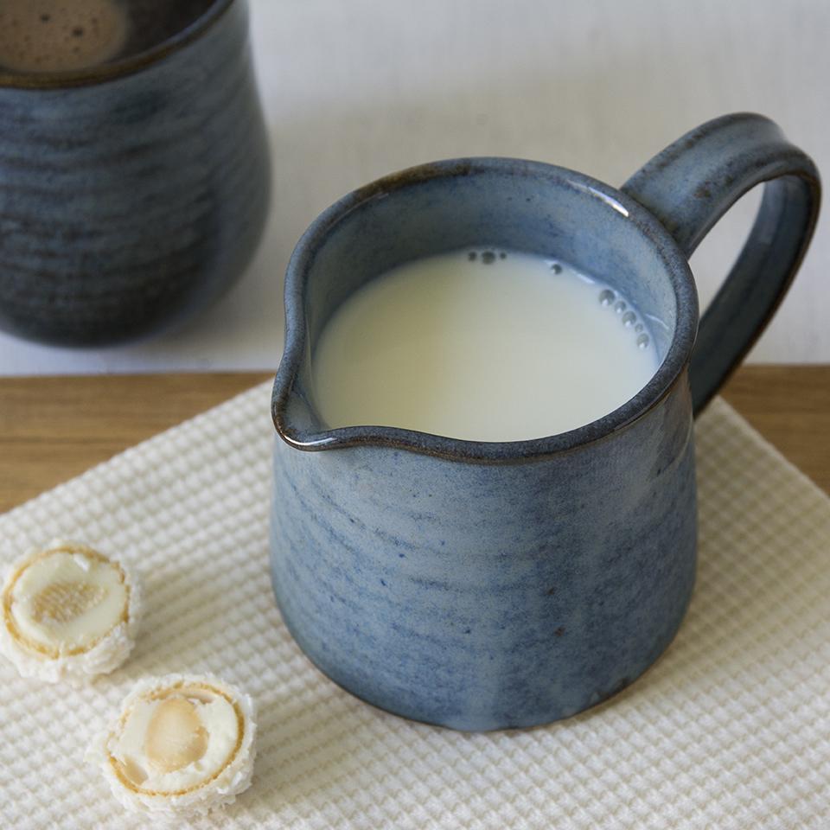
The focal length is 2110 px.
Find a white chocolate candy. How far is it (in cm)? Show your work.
Position in the image: (180, 745)
Edge pixels: (104, 773), (252, 719)
Size in pixels = sqrt((252 - 104)**2 + (773 - 719)**2) = 158 px
Actual size ~ 2.9 cm
Distance = focal length * actual size / size in pixels = 2110 * 2.9 / 158 = 38.7 cm
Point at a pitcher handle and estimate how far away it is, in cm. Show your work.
Position in the image: (769, 239)
Edge pixels: (697, 413), (733, 115)
Size in pixels = sqrt((733 - 697)**2 + (413 - 115)**2) = 300 px
Actual size ~ 5.6 cm
Distance = focal length * actual size / size in pixels = 2110 * 5.6 / 300 = 39.4 cm
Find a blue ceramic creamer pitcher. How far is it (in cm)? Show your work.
Position in the image: (534, 512)
Edge pixels: (374, 702), (720, 118)
Size in pixels = sqrt((720 - 374)**2 + (702 - 118)**2) = 679 px
Actual size ~ 12.3 cm
Distance = focal length * actual size / size in pixels = 2110 * 12.3 / 679 = 38.2 cm
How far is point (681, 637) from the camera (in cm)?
41.3
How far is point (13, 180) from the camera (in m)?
0.439
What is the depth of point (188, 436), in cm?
44.7
